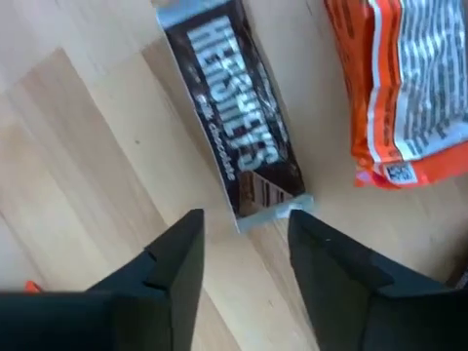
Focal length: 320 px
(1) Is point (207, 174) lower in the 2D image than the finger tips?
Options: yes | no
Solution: no
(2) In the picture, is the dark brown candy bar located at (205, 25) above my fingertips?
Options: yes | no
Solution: yes
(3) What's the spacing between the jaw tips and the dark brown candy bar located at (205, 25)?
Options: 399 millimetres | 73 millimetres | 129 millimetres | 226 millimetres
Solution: 73 millimetres
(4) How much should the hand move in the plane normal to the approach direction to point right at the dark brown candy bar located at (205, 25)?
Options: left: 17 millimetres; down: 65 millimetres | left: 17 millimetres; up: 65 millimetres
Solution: left: 17 millimetres; up: 65 millimetres
